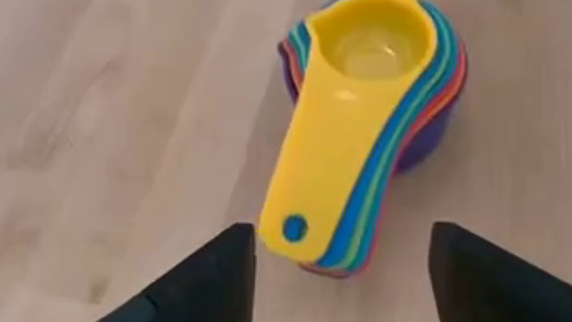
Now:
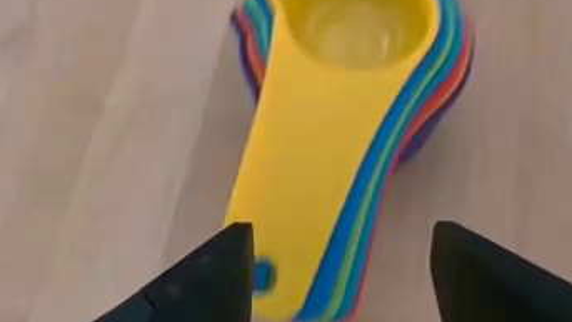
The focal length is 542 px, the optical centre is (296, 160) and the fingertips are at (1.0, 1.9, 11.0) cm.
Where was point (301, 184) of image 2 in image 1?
[325, 163]
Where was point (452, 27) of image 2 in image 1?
[448, 49]
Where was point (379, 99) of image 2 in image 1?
[386, 102]
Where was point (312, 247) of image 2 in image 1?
[332, 210]
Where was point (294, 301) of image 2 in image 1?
[319, 248]
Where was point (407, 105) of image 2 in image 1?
[410, 107]
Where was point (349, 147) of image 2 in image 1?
[361, 140]
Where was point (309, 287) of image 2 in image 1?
[330, 239]
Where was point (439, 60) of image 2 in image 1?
[437, 74]
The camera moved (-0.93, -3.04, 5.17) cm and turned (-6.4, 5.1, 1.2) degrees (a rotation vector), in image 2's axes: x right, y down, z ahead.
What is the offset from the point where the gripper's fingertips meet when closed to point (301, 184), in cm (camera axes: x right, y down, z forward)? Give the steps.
In image 1: (325, 163)
Lens distortion: small
With the camera's turn undone = (325, 163) rotated by (6.4, -5.1, -1.2) degrees = (276, 102)
Disparity in y = 102 − 184 = -82 px
Pixels from centre = 102 − 160 = -58 px
Depth = (focal length × move down − pixels from centre × move ahead) / disparity = (542 × (-3.04) − (-58) × 5.17) / (-82) = (-1647.68 − (-299.86)) / (-82) = -1347.82 / (-82) = 16.4 cm
Right of the camera = (x − centre x) × depth / focal length = (301 − 296) × 16.4 / 542 = 0.2 cm
Down from the camera = (y − centre y) × depth / focal length = (184 − 160) × 16.4 / 542 = 0.7 cm
Offset = (right, down, depth) − fingertips = (0.2, 0.7, 16.4) − (1.0, 1.9, 11.0) = (-0.8, -1.2, 5.4) cm
If I closed now, would that point be between the fingertips? no
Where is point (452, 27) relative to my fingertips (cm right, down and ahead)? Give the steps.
In image 1: (448, 49)
Lens distortion: small
With the camera's turn undone = (448, 49) rotated by (6.4, -5.1, -1.2) degrees = (398, -16)
Disparity in x = 398 − 452 = -54 px
Pixels from centre = 398 − 296 = 102 px
Depth = (focal length × move right − pixels from centre × move ahead) / disparity = (542 × (-0.93) − 102 × 5.17) / (-54) = (-504.06 − 527.34) / (-54) = -1031.4 / (-54) = 19.1 cm
Right of the camera = (x − centre x) × depth / focal length = (452 − 296) × 19.1 / 542 = 5.5 cm
Down from the camera = (y − centre y) × depth / focal length = (27 − 160) × 19.1 / 542 = -4.7 cm
Offset = (right, down, depth) − fingertips = (5.5, -4.7, 19.1) − (1.0, 1.9, 11.0) = (4.5, -6.6, 8.1) cm
If I closed now, would that point be between the fingertips? no
